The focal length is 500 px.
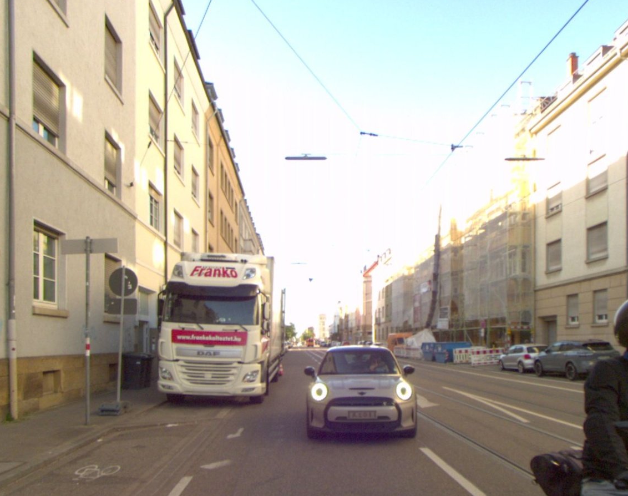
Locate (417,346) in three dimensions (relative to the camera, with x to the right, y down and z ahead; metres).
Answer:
(9.06, 8.62, 42.91)

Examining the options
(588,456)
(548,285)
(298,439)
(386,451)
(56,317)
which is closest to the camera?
(588,456)

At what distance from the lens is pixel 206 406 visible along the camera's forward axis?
12342 millimetres

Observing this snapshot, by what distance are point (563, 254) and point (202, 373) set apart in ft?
77.9

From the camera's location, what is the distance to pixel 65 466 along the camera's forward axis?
6.38 meters

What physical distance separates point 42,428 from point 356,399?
578 cm

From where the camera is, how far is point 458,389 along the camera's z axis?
15.9 m

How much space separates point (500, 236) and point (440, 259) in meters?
13.1

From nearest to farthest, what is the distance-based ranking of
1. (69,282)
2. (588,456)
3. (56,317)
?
1. (588,456)
2. (56,317)
3. (69,282)

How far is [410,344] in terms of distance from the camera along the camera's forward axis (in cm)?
4448

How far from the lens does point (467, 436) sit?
8.00 metres

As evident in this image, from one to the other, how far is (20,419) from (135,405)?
9.99ft

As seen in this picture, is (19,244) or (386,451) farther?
(19,244)

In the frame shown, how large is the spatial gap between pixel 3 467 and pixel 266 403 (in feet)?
24.7

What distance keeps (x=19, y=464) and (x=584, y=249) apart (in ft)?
88.5

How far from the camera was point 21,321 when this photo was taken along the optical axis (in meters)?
9.64

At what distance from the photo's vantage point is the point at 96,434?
8.15 metres

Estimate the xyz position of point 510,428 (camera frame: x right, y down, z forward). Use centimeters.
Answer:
(368, 334, 890)

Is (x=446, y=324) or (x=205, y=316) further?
(x=446, y=324)

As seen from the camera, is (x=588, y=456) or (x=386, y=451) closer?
(x=588, y=456)

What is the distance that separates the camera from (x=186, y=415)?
432 inches

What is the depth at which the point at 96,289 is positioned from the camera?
1329cm

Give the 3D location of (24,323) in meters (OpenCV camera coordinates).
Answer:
(-5.56, 1.49, 9.72)
